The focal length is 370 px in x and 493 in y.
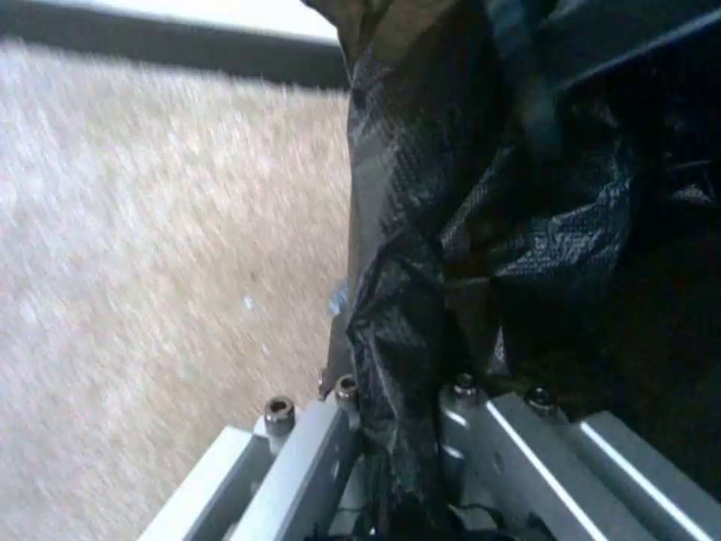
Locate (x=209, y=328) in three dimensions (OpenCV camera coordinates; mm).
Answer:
(-143, 38, 342)

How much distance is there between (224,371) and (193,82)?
262 mm

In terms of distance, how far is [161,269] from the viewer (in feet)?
1.154

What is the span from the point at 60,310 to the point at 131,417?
10.3cm

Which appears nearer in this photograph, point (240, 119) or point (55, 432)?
point (55, 432)

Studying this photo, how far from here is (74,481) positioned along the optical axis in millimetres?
287

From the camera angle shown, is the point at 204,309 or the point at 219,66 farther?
the point at 219,66

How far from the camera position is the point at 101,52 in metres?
0.416

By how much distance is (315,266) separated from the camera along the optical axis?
0.378 m

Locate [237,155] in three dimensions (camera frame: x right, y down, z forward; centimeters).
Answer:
(-13.8, -9.9, 40.3)

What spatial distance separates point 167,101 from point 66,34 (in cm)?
13.2

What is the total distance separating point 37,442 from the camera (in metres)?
0.291

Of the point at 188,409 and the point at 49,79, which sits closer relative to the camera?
the point at 188,409

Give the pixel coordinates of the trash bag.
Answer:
[481, 225]

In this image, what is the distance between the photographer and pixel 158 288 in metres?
0.345

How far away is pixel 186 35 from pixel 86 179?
173 mm

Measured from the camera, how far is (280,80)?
0.442 metres

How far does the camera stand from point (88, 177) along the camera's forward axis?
0.370 meters
